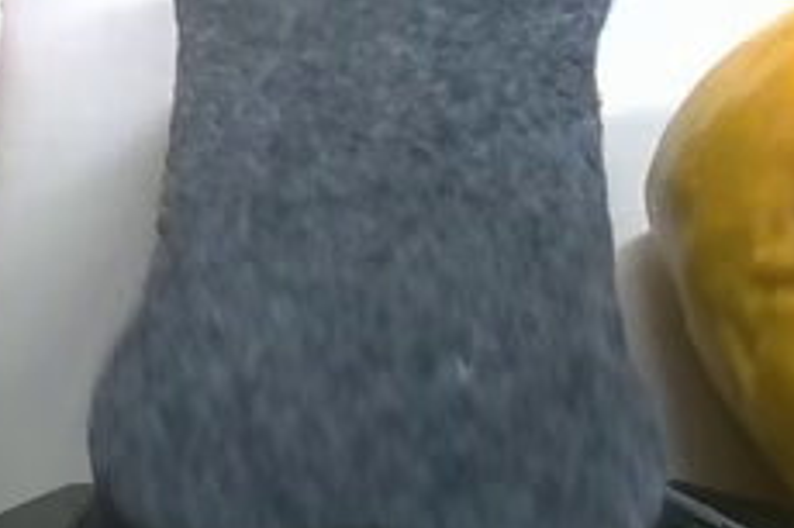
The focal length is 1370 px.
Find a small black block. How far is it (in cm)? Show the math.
Position in the image: (381, 295)
Edges: (146, 283), (618, 306)
Span in the image = √((618 - 146)² + (306 - 283)²) = 473 px
True span ≈ 3.2 cm
Distance from the camera = focal length × true span / span in the image = 1370 × 3.2 / 473 = 9.3 cm
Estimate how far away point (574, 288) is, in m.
0.091
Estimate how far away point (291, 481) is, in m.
0.085
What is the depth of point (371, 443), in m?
0.086
